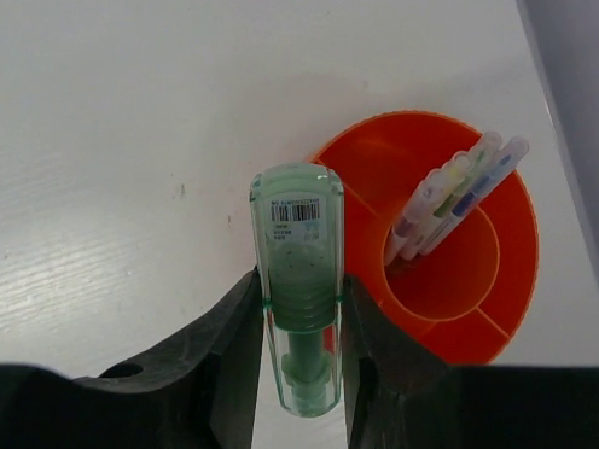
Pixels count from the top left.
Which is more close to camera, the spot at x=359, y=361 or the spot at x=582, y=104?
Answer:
the spot at x=359, y=361
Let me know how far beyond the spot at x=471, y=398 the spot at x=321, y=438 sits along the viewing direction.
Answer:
298 mm
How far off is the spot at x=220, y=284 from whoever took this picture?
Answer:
316 mm
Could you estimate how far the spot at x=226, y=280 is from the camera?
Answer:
317 mm
